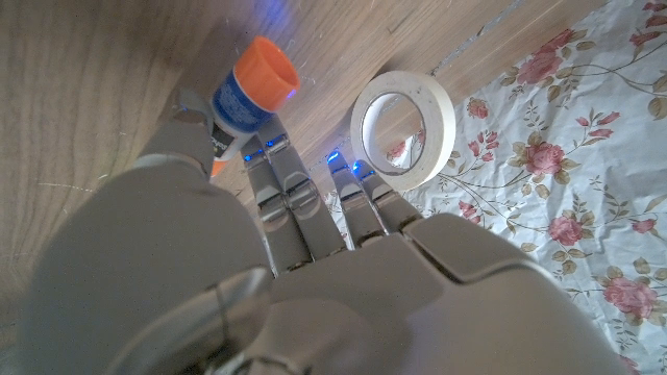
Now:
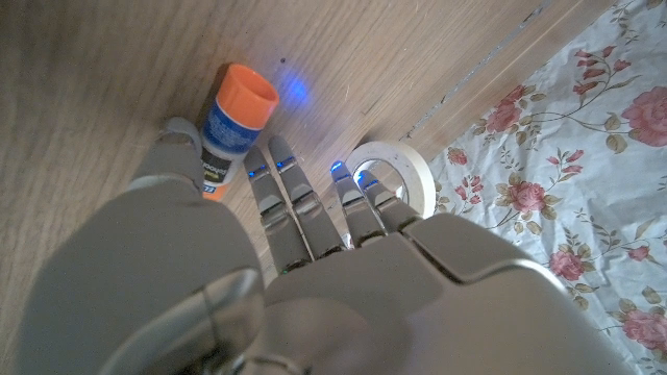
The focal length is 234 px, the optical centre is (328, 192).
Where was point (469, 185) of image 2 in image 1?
[484, 141]
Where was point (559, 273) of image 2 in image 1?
[555, 237]
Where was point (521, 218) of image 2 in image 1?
[532, 180]
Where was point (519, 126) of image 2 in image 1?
[555, 79]
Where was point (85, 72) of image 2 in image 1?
out of view
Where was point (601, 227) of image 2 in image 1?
[613, 197]
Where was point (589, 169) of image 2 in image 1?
[619, 134]
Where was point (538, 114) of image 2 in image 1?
[580, 66]
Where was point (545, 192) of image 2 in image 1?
[564, 155]
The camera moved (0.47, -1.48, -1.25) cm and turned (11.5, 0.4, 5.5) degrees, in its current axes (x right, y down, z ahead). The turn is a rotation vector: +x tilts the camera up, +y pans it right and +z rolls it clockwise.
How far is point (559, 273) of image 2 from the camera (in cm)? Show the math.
Match in image 1: (555, 237)
Lens distortion: small, but non-square pixels can throw off triangulation
Depth by eye ≈ 42.5 cm
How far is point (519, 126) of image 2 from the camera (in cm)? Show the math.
Match in image 1: (555, 79)
Lens distortion: small, but non-square pixels can throw off triangulation
Depth by eye ≈ 46.1 cm
